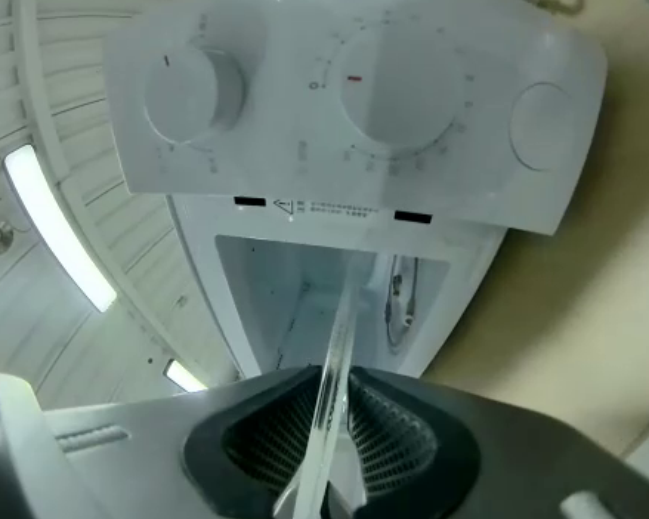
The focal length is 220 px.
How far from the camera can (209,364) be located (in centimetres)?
336.8

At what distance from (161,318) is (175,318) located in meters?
0.244

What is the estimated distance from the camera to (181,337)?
2719mm

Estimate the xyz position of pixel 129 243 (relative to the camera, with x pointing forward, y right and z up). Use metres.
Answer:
(1.850, -1.962, 0.168)

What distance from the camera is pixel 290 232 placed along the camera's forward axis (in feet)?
0.472

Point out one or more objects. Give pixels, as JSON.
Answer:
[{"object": "control panel", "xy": [352, 108]}, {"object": "plate", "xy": [336, 360]}, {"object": "round tan table", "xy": [603, 269]}]

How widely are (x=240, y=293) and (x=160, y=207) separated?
2729mm

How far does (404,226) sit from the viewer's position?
0.126 metres

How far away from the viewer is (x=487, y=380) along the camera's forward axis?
141 millimetres

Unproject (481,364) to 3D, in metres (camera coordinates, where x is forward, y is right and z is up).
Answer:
(0.154, 0.133, -0.090)

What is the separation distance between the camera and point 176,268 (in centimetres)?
259.6

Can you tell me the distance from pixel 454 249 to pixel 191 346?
371.2 centimetres

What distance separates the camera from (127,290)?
1791mm

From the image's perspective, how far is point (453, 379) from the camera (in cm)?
19.5

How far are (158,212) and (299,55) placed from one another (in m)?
2.855

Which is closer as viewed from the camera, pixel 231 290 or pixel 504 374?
pixel 504 374

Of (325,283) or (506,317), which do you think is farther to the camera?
(325,283)

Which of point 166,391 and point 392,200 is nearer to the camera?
point 392,200
